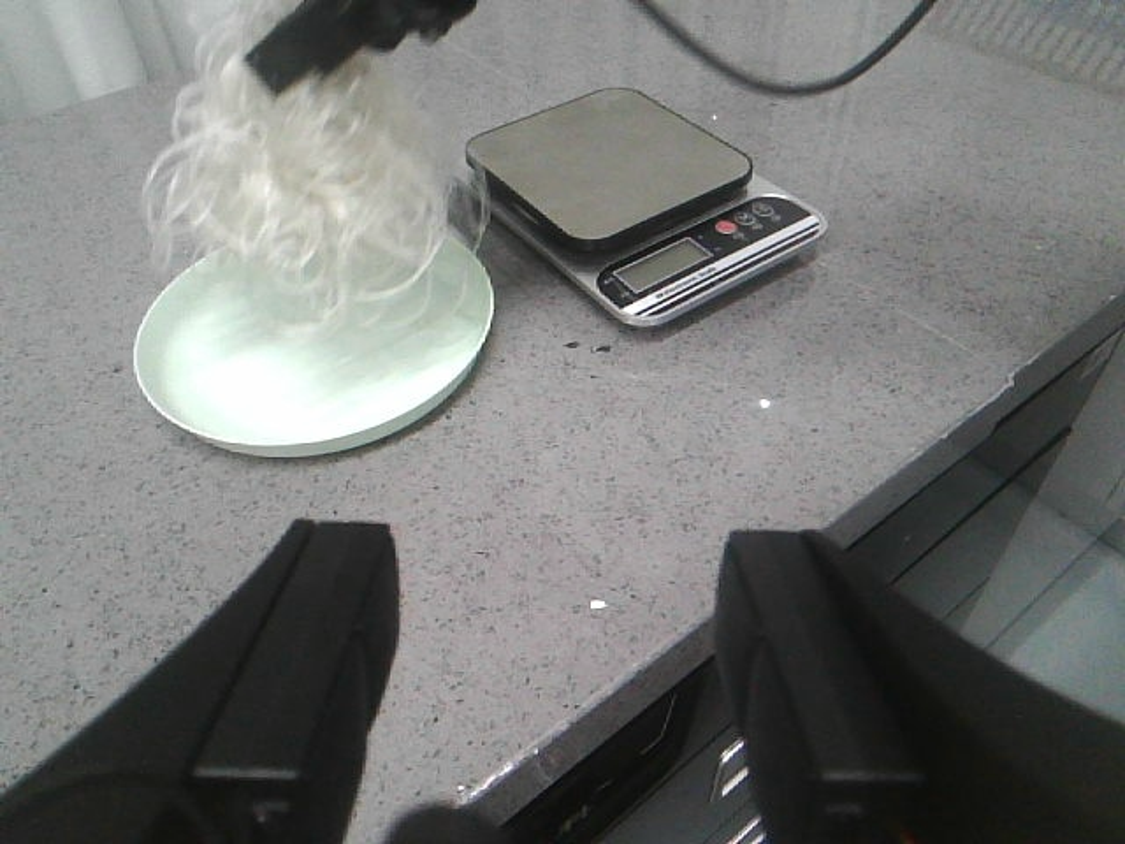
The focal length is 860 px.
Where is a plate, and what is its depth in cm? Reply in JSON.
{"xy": [264, 385], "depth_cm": 43.8}
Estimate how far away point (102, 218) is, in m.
0.567
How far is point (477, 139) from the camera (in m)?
0.543
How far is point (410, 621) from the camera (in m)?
0.345
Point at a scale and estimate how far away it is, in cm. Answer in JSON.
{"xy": [651, 211], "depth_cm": 48.3}
